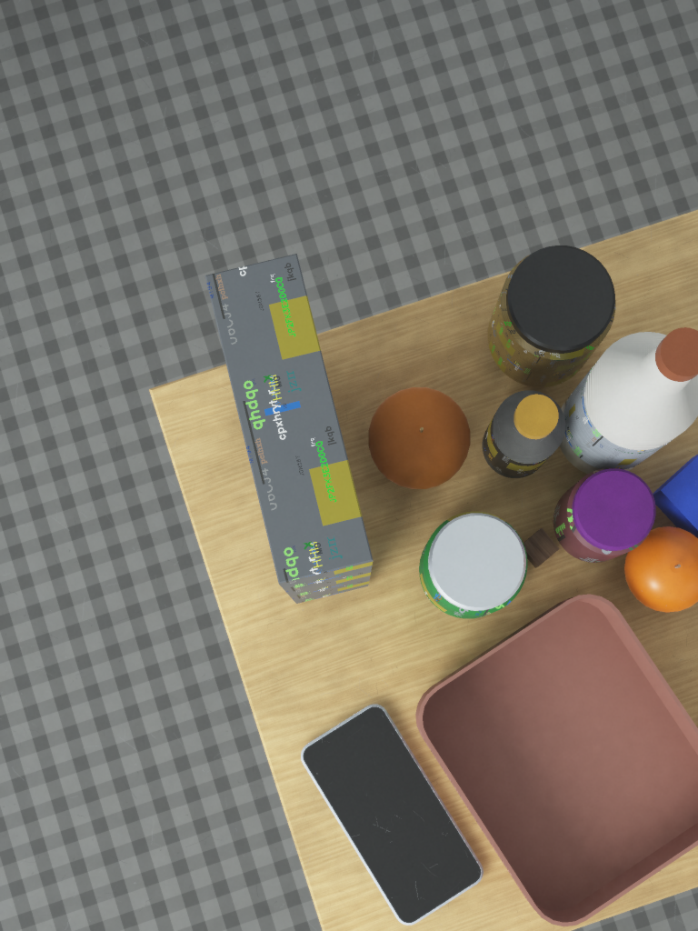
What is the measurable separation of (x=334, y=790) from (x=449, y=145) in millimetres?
1239

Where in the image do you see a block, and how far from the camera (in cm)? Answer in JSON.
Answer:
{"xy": [540, 547], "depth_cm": 118.0}

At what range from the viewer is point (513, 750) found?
1178 millimetres

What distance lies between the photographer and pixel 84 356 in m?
2.14

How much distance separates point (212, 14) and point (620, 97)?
0.60 metres

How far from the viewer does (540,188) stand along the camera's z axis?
2.17m

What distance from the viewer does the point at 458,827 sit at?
3.827 ft

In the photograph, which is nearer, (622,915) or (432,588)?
(432,588)

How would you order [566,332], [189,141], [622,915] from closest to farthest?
[566,332] → [622,915] → [189,141]

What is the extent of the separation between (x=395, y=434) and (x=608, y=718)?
27.7 cm

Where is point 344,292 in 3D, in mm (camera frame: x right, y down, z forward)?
(-6, -244, 2149)

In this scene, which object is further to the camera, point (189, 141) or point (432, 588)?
point (189, 141)

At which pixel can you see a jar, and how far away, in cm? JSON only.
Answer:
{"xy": [551, 315], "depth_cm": 108.8}

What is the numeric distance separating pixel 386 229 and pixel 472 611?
3.745 ft

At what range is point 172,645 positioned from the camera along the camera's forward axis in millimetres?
2085

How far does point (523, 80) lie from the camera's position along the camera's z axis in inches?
86.20

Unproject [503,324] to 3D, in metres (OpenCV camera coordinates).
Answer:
(0.113, -0.103, 1.116)

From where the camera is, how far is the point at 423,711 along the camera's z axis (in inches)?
46.53

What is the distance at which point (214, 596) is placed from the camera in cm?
209.3
